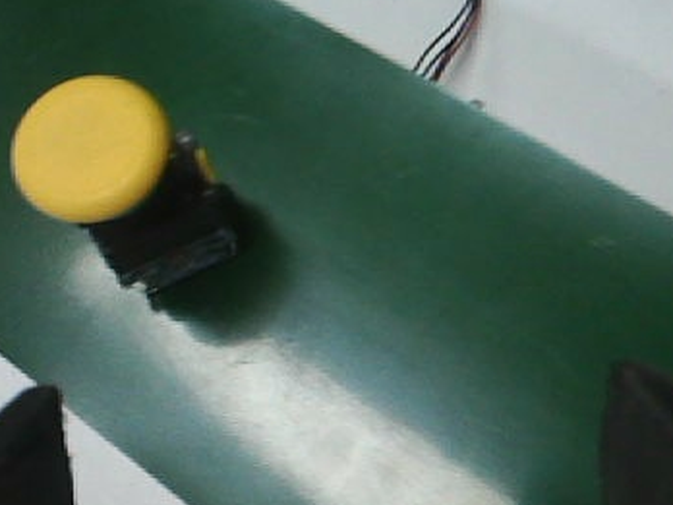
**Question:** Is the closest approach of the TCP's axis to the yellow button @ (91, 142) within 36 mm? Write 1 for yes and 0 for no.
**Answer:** 0

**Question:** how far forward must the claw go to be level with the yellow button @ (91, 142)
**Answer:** Close to 0.096 m.

